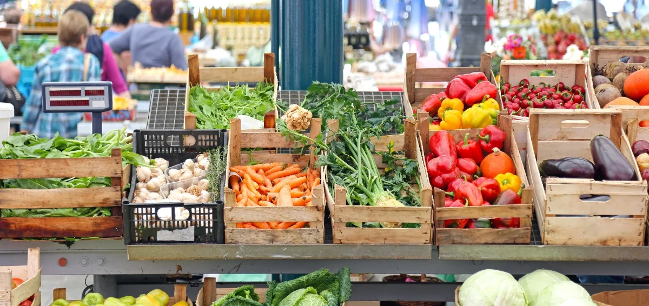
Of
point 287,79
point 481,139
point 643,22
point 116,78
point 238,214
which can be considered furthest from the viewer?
point 643,22

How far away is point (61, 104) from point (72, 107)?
0.05 metres

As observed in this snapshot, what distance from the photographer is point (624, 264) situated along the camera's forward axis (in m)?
2.68

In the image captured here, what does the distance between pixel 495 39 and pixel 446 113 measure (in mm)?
5572

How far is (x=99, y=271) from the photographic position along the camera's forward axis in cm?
265

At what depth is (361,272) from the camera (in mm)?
2664

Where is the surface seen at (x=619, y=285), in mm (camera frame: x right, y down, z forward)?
(1474, 664, 3213)

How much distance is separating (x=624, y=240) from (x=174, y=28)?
8.18 meters

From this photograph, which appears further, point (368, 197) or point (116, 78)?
point (116, 78)

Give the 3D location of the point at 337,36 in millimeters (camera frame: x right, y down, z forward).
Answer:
(86, -757, 4176)

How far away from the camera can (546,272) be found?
102 inches

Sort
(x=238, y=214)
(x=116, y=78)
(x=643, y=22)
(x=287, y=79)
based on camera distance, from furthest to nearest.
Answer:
(x=643, y=22), (x=116, y=78), (x=287, y=79), (x=238, y=214)

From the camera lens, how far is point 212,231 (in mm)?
2531

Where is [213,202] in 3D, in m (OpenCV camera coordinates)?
(-0.44, 0.20, 2.54)

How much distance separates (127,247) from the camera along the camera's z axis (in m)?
2.49

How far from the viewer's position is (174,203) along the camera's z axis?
2477 millimetres

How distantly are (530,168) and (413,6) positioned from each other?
8.27 meters

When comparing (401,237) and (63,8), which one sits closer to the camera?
(401,237)

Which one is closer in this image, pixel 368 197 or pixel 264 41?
pixel 368 197

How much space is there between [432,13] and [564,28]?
350 centimetres

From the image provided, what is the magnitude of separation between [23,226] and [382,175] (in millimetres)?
1521

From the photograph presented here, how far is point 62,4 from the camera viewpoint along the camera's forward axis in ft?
31.8

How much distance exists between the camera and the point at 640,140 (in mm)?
2947
